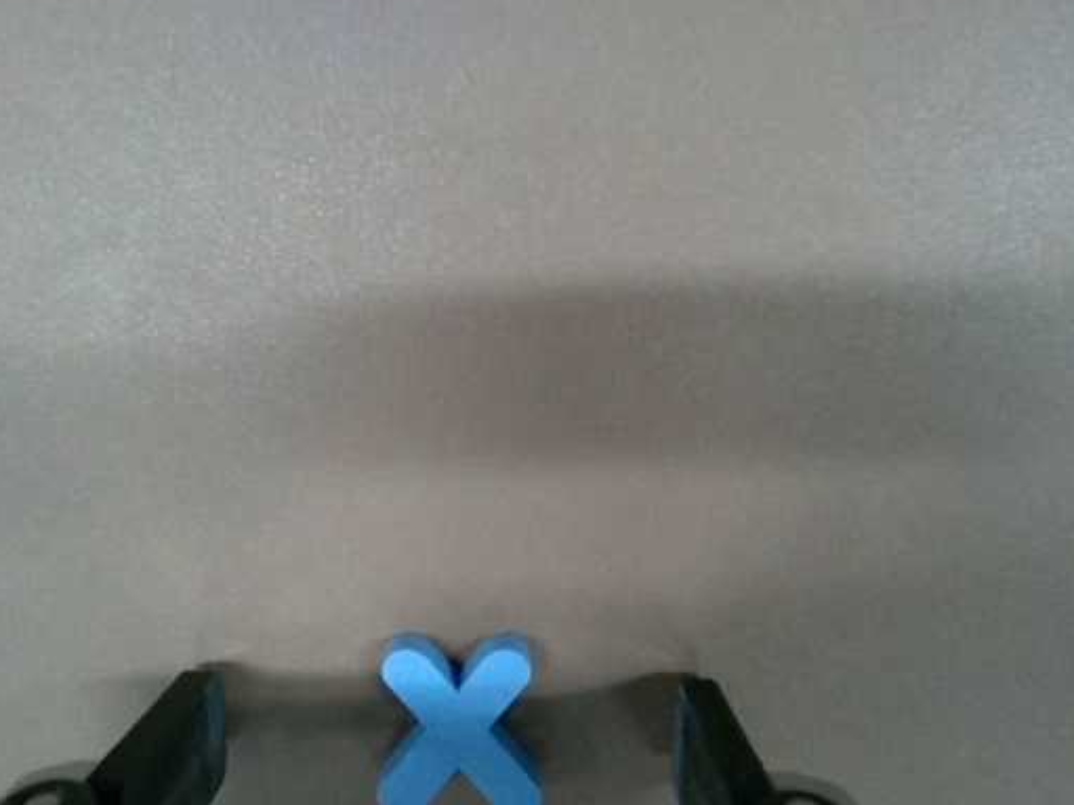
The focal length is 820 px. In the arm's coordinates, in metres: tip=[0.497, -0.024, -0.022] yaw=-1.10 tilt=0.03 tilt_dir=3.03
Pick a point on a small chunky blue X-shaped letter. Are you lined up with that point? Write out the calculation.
Small chunky blue X-shaped letter: pixel (459, 734)
Where the gripper would land: (449, 720)
Gap right in the picture ≈ 0.004 m
Gap up in the picture ≈ 0.009 m
Picture right, in the arm's axes = (cos(yaw), sin(yaw)) = (cos(-1.10), sin(-1.10)) = (0.454, -0.891)
Picture up, in the arm's axes = (-sin(yaw), cos(yaw)) = (0.891, 0.454)
Move = gap right * picture right + gap up * picture up = 0.004 * (0.454, -0.891) + 0.009 * (0.891, 0.454) = (0.010, 0.001) m
New position = tip + move = (0.497, -0.024) + (0.010, 0.001) = (0.507, -0.023) m
Length of the move = sqrt(0.010^2 + 0.001^2) = 0.010 m
Lined up (within 0.02 m)? 0.010 < 0.02, so yes
